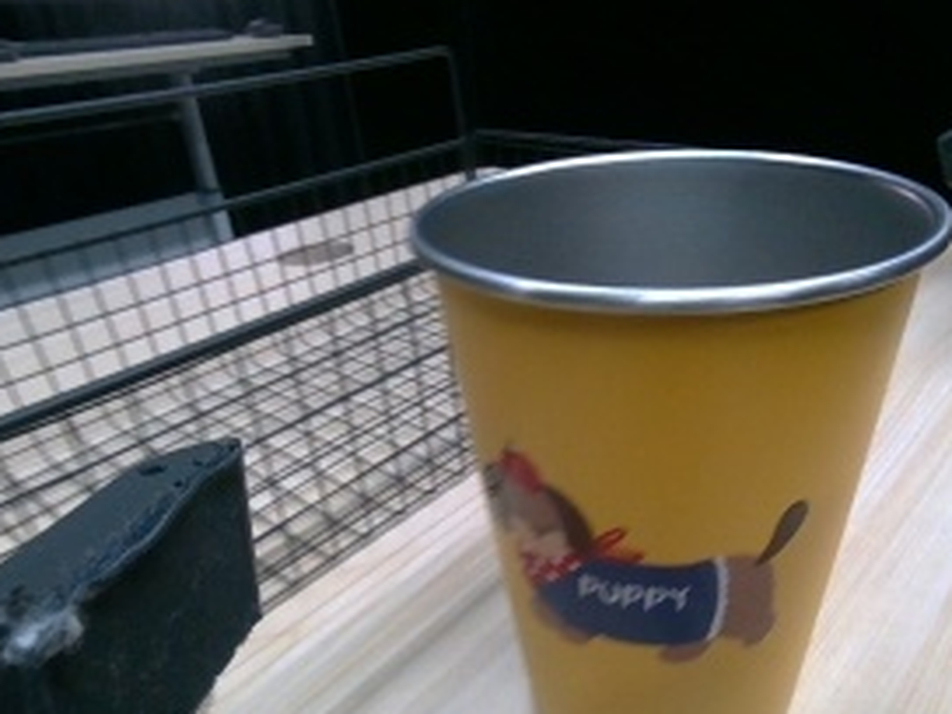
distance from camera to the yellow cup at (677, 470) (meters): 0.11
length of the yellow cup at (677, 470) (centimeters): 12
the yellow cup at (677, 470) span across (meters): 0.07
